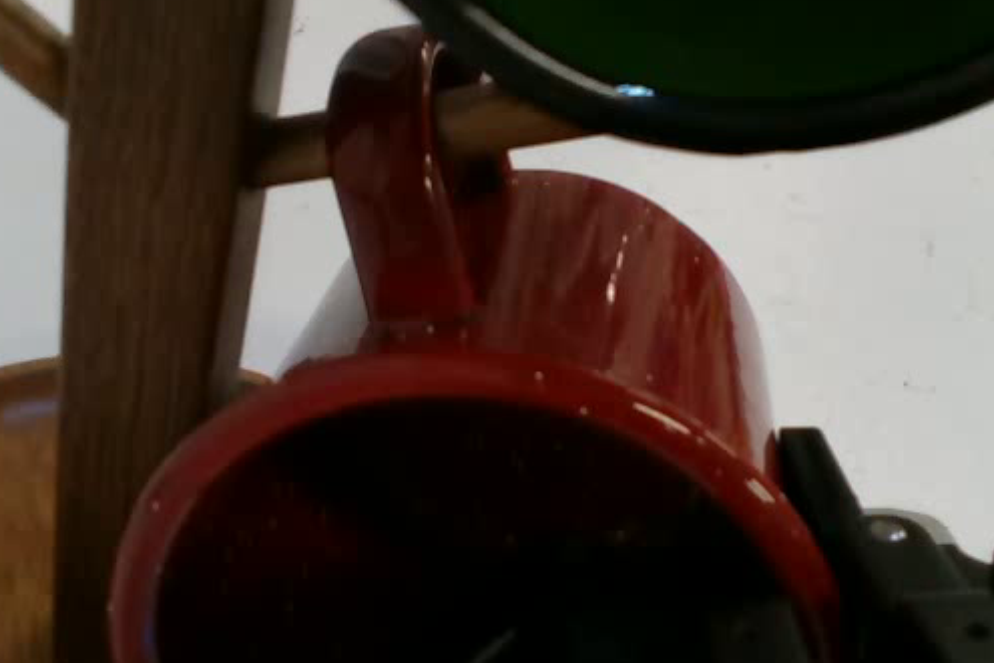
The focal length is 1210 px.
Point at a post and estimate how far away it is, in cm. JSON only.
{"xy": [159, 209], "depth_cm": 16.4}
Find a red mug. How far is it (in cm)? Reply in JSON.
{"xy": [571, 352], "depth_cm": 13.1}
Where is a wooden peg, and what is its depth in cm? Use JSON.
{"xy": [501, 127], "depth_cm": 14.7}
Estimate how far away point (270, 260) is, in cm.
37.2
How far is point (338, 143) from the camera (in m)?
0.138
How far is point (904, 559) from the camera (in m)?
0.130
